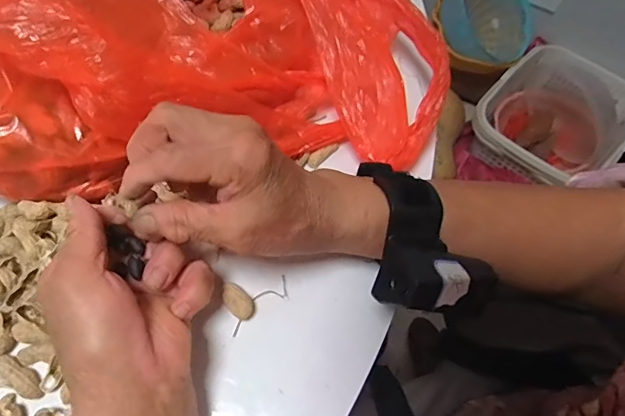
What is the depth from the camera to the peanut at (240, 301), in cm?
28.7
